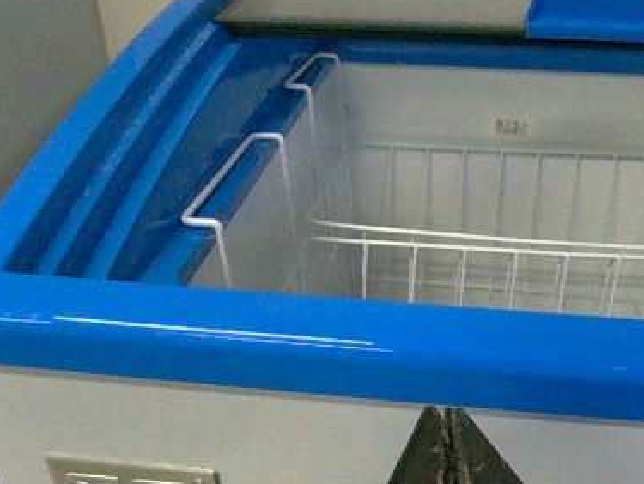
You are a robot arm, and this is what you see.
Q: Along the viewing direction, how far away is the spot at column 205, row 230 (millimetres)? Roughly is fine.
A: 352mm
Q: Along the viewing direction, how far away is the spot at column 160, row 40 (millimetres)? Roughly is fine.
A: 396mm
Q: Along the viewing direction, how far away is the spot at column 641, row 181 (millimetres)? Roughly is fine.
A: 703mm
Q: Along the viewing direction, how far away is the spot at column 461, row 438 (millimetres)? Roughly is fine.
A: 87mm
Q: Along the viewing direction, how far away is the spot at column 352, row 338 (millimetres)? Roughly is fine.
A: 223mm
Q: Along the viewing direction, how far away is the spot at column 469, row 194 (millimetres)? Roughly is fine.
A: 746mm
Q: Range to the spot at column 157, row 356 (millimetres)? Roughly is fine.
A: 236mm
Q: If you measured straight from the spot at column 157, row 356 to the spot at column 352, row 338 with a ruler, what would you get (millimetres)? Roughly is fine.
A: 68mm
